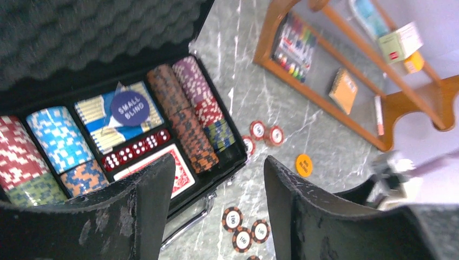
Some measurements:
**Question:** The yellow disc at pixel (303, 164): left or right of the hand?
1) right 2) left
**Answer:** 1)

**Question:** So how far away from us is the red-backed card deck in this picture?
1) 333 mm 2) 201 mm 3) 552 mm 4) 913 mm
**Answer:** 1)

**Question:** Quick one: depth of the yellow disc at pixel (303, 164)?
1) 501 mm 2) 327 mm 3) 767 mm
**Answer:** 1)

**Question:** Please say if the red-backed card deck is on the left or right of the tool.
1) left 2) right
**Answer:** 1)

